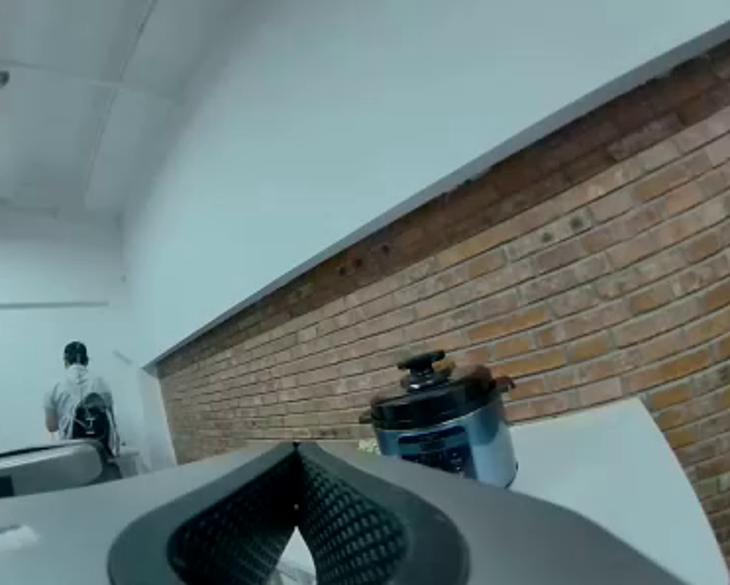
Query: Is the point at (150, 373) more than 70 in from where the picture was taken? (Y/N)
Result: Y.
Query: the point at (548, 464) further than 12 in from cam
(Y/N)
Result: Y.
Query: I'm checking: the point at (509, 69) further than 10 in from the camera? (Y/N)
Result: Y.
